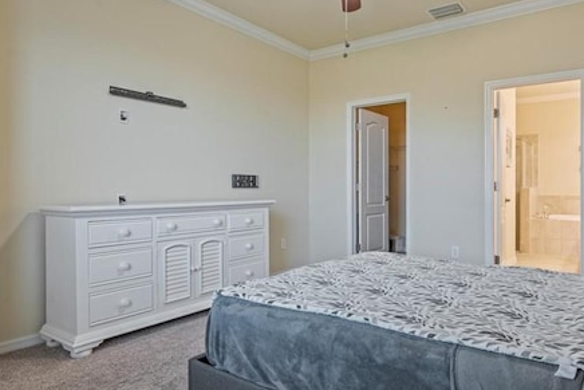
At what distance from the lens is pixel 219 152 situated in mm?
4149

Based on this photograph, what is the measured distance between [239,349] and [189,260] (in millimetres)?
1653

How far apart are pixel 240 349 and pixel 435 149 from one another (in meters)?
3.15

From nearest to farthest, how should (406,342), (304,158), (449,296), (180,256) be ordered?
(406,342)
(449,296)
(180,256)
(304,158)

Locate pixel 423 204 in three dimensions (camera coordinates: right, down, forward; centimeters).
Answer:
(142, 10, 420)

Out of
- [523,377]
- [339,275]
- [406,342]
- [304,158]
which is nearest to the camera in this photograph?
[523,377]

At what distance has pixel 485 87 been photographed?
3776 millimetres

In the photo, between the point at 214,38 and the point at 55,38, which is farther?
the point at 214,38

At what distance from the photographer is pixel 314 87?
5195 millimetres

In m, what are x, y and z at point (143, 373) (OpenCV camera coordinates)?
(-0.83, 1.02, 2.47)

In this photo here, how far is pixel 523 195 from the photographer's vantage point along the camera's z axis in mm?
6473

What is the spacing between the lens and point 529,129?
6.56 meters

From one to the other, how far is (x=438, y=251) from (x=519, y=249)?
3.10m

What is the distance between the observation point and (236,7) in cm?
398

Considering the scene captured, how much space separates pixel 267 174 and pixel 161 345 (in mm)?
2243

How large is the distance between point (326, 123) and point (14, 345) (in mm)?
3613

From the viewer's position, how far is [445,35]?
405cm

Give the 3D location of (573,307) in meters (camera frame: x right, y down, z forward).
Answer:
(1.13, 0.45, 1.49)

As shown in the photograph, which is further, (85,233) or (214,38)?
(214,38)

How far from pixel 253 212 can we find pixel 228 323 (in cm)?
200

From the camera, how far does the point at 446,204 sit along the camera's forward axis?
13.2 feet

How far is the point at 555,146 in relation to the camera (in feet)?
20.9
